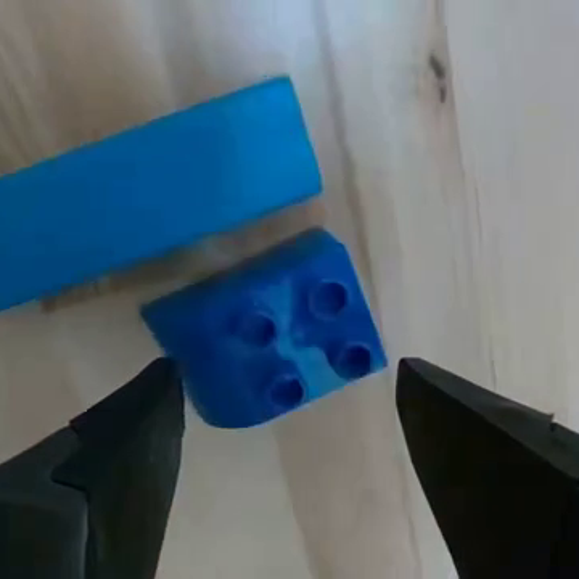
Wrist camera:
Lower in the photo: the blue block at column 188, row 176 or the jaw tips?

In the photo, the jaw tips appear lower than the blue block at column 188, row 176.

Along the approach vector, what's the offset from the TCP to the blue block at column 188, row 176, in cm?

Looks like 0.7 centimeters.

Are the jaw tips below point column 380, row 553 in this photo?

No.

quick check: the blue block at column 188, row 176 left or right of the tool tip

Left for the blue block at column 188, row 176.

